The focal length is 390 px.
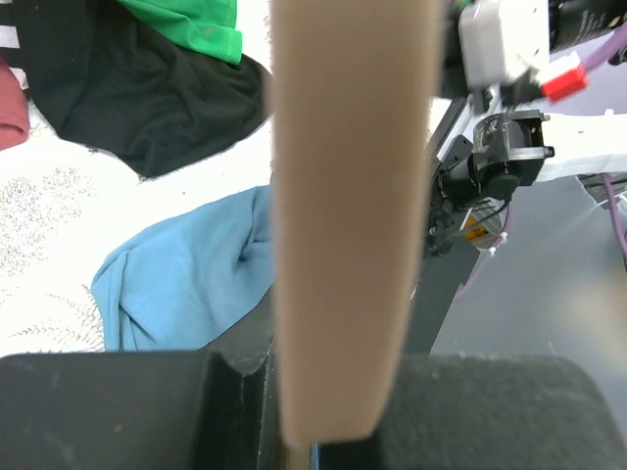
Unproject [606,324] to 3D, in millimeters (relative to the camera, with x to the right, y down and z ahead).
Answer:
(477, 136, 601)

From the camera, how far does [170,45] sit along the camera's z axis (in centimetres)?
40.3

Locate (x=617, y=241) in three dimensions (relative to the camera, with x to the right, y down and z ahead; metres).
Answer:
(0.556, 0.005, 0.676)

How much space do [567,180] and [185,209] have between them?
655 mm

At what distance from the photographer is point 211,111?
0.407 metres

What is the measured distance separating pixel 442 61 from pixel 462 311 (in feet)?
1.157

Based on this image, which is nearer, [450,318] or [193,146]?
[193,146]

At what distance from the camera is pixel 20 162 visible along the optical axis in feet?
1.174

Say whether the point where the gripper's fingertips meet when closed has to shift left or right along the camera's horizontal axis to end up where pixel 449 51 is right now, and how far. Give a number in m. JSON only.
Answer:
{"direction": "right", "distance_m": 0.090}

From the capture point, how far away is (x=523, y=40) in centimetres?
19.2

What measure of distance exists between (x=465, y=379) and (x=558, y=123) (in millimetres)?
487

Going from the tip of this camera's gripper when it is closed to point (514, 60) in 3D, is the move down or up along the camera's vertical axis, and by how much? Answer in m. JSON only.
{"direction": "up", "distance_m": 0.111}

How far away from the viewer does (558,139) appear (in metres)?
0.411

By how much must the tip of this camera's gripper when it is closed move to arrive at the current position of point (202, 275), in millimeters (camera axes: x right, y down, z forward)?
(-97, 17, 215)

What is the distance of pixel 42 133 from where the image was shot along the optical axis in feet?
1.223

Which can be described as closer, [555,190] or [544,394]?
[544,394]

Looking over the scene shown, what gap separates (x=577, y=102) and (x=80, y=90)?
2.449 feet

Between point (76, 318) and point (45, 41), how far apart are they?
243 mm

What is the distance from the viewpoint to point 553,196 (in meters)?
0.645

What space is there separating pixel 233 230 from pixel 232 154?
110mm

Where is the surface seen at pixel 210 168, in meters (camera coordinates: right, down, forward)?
(-0.106, -0.078, 0.428)

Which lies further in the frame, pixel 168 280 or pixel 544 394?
pixel 168 280

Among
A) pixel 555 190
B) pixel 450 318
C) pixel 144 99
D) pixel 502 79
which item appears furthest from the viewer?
pixel 555 190

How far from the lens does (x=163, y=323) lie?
1.159 ft

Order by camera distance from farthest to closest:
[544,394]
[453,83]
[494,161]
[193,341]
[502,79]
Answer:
[494,161]
[193,341]
[453,83]
[502,79]
[544,394]

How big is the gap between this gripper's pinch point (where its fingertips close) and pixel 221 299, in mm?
218

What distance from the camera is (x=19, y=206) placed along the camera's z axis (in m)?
0.347
